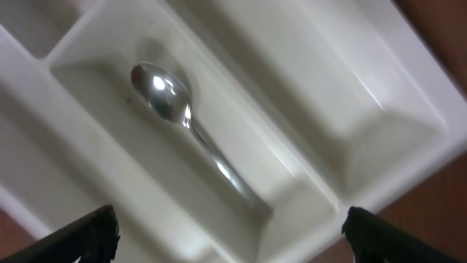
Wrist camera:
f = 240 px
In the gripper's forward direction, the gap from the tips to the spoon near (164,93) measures 151 millimeters.
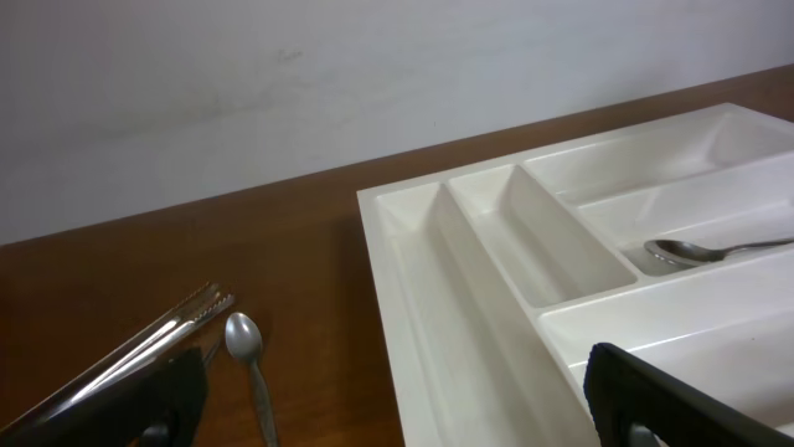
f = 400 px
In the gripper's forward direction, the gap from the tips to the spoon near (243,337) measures 178 millimeters.
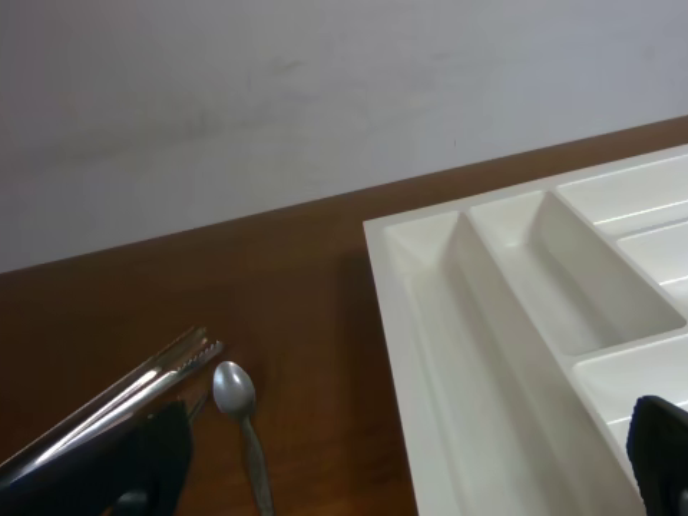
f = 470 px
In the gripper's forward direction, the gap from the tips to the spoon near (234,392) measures 177 millimeters.
